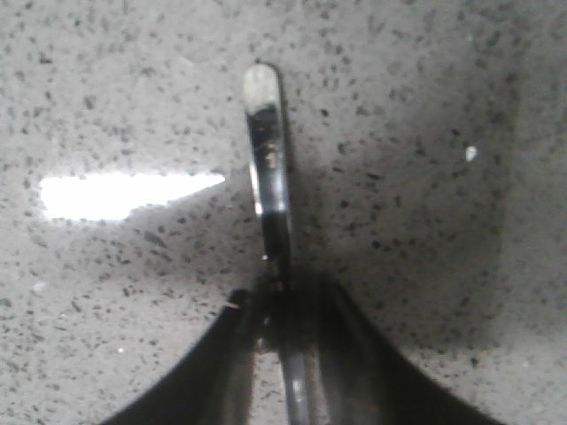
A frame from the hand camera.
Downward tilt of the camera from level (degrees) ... 72
